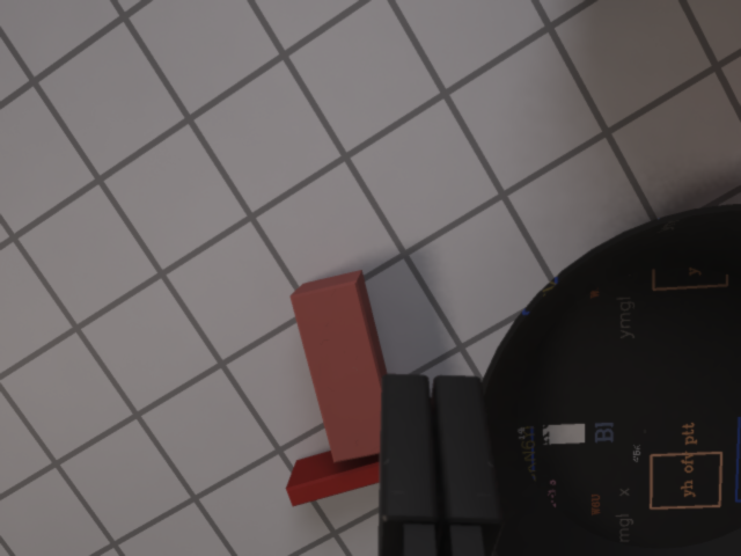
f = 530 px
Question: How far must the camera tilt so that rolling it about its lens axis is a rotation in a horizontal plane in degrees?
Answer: ~9°.

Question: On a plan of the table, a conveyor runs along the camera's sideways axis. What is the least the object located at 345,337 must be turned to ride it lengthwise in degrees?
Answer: ~76°.

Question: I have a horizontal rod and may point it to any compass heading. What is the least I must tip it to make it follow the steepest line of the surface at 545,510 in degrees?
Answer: ~55°.

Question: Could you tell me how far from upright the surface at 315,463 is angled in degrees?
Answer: ~0°.

